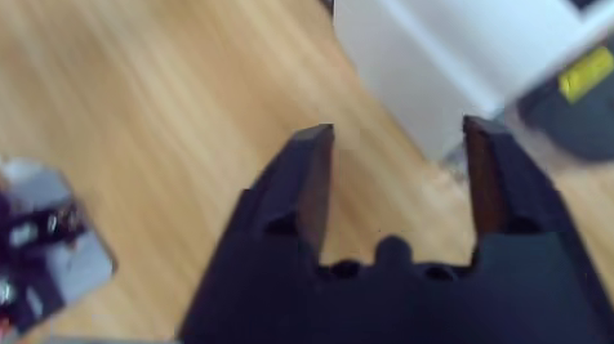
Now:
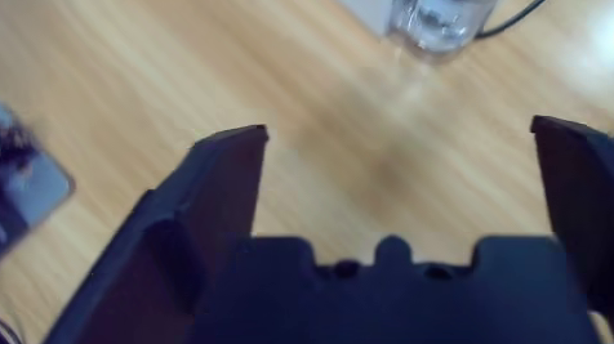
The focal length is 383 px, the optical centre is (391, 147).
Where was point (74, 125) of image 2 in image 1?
[125, 206]
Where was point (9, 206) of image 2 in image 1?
[49, 281]
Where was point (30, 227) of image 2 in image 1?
[66, 303]
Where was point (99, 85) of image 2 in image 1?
[157, 169]
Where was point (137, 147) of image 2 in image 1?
[182, 238]
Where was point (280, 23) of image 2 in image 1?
[336, 133]
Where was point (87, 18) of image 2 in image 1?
[156, 99]
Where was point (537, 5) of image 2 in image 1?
hidden
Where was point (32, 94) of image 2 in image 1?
[90, 167]
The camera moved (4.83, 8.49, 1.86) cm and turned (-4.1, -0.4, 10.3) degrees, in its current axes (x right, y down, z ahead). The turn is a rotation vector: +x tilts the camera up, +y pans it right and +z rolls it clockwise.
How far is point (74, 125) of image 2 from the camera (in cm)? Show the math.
Match in image 1: (125, 206)
Lens distortion: small
With the camera's turn undone = (125, 206) rotated by (4.1, 0.4, -10.3) degrees = (144, 224)
Parallax in y = 224 − 125 = 99 px
Pixels from centre = 224 − 147 = 77 px
Depth = (focal length × move down − pixels from centre × move ahead) ÷ parallax = (383 × 8.49 − 77 × 1.86) ÷ 99 = (3251.67 − 143.22) ÷ 99 = 3108.45 ÷ 99 = 31.4 cm
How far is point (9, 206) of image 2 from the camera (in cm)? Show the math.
Match in image 1: (49, 281)
Lens distortion: too large to triangulate
Depth ≈ 28.8 cm
